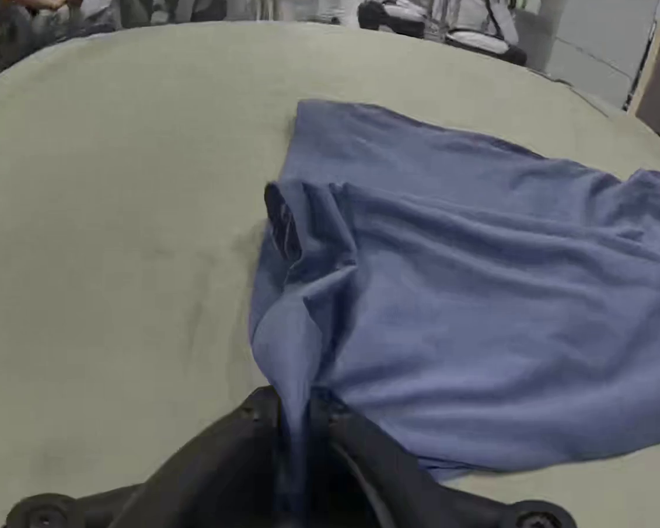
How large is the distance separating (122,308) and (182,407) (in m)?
0.061

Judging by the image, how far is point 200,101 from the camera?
30.1cm

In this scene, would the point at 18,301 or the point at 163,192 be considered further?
the point at 163,192

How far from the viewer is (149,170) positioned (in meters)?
0.214

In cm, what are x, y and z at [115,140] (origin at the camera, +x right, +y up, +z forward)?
(-18.9, 11.1, 24.1)

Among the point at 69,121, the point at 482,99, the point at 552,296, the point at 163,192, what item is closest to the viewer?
the point at 552,296

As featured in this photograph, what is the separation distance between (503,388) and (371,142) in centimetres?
19.5

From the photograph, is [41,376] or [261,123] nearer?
[41,376]

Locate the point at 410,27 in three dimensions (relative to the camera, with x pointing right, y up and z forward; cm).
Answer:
(88.8, 237.6, 277.5)

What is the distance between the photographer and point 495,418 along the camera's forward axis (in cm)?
13.0

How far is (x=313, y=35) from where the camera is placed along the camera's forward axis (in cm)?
58.2

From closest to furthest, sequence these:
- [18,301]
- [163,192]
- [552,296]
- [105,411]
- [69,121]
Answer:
[105,411] → [18,301] → [552,296] → [163,192] → [69,121]

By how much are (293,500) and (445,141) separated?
270 millimetres

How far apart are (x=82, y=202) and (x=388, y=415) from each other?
22.9cm

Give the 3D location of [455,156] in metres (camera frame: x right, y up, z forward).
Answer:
(0.104, 0.086, 0.252)

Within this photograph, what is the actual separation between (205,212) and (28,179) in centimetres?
18.2

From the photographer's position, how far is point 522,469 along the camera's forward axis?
0.398 ft

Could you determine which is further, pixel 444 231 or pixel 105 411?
pixel 444 231

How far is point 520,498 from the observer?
0.112 m

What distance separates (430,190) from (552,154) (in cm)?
23.5

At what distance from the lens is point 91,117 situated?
27.2 centimetres

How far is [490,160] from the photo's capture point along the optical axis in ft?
0.836

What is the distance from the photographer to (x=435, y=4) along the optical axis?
9.294 feet
